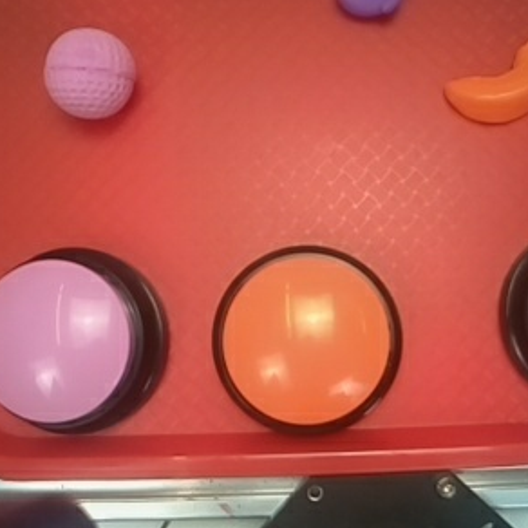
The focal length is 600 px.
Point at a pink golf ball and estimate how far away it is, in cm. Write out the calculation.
Position in the image: (91, 75)
Edges: (44, 74), (136, 74)
Apparent size = 136 - 44 = 92 px
Physical size ≈ 4.2 cm
Depth = focal length · physical size / apparent size = 600 · 4.2 / 92 = 27.4 cm
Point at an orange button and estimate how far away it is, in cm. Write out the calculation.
Position in the image: (308, 339)
Edges: (214, 340), (398, 340)
Apparent size = 398 - 214 = 184 px
Physical size ≈ 8.2 cm
Depth = focal length · physical size / apparent size = 600 · 8.2 / 184 = 26.7 cm
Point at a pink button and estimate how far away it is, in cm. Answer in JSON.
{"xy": [58, 342], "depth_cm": 25.1}
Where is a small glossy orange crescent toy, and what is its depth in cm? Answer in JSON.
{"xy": [505, 82], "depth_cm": 29.5}
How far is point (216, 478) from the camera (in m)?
0.29
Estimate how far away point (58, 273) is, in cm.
25.5
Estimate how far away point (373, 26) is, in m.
0.31
